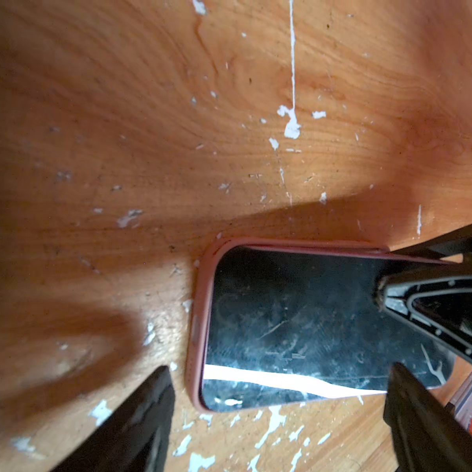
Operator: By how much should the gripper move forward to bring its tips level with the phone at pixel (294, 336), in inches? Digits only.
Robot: 1.2
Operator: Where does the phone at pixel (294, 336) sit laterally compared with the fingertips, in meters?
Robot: right by 0.010
